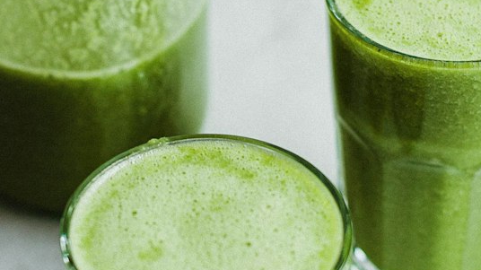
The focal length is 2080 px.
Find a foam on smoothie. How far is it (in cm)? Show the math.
Pixel: (205, 233)
Opposite edges: (69, 236), (343, 230)
Size in the image = √((343 - 69)² + (236 - 230)²) = 274 px
Actual size ≈ 8.1 cm
Distance = focal length · actual size / size in the image = 2080 · 8.1 / 274 = 61.5 cm
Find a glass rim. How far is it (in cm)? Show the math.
Pixel: (202, 140)
Opposite edges: (59, 237), (350, 229)
Size in the image = √((350 - 59)² + (237 - 229)²) = 291 px
Actual size ≈ 8.4 cm
Distance = focal length · actual size / size in the image = 2080 · 8.4 / 291 = 60.0 cm
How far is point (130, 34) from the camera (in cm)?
74.6
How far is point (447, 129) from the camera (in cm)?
68.2
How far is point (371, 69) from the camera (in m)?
0.679
